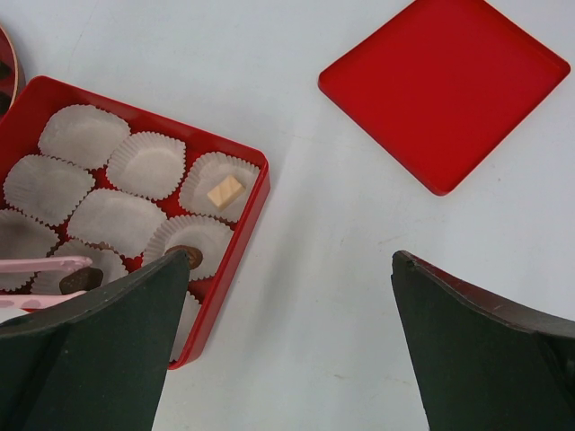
<question>What depth would a depth sensor at the camera report for the red square lid at x=450, y=75?
A) 0.249 m
B) 0.148 m
C) 0.711 m
D) 0.421 m</question>
<answer>D) 0.421 m</answer>
<question>For the tan cube at x=228, y=190, what's the left/right correction for the gripper?
A) right: 0.062 m
B) left: 0.062 m</question>
<answer>B) left: 0.062 m</answer>
<question>Side of the red square lid at x=450, y=75 with respect to the end effector: left or right?
A) left
B) right</question>
<answer>B) right</answer>
<question>What's the horizontal offset of the red box at x=45, y=96 from the tool tip in this view?
A) left: 0.249 m
B) right: 0.249 m</question>
<answer>A) left: 0.249 m</answer>
<question>What forward advance puts the fingertips level with the red box at x=45, y=96?
A) 0.237 m
B) 0.464 m</question>
<answer>A) 0.237 m</answer>
